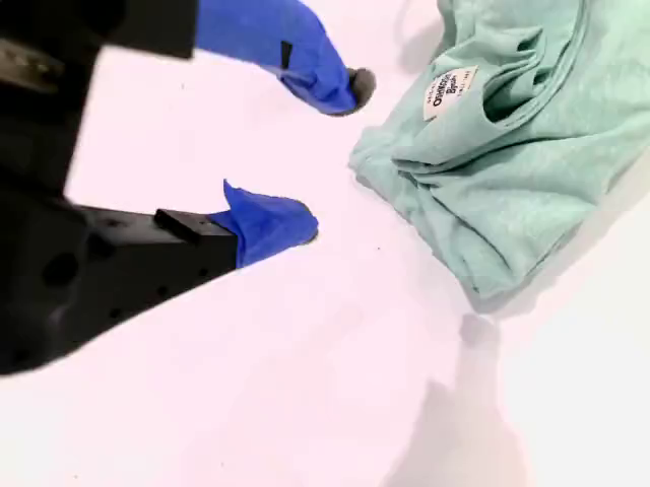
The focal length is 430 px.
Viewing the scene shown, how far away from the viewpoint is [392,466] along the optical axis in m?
0.177

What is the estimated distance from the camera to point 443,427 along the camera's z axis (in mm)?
170

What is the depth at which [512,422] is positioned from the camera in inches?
6.13

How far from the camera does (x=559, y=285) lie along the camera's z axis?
6.47 inches

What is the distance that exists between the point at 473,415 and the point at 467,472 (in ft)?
0.067

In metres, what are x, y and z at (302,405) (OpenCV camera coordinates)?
(-0.023, 0.094, 0.220)

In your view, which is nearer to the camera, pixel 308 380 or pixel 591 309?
pixel 591 309

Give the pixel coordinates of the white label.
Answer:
[450,91]

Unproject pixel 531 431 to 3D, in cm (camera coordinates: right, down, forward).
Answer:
(6.2, 7.3, 15.0)

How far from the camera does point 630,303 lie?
14.8cm

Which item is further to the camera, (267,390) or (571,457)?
(267,390)

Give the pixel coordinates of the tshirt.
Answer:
(508, 152)

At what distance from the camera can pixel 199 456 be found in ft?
0.829

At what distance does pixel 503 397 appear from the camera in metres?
0.161

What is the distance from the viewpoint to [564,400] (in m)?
0.148

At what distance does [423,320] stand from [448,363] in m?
0.024

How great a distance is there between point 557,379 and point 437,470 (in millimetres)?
58

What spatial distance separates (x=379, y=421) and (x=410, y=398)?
0.061ft
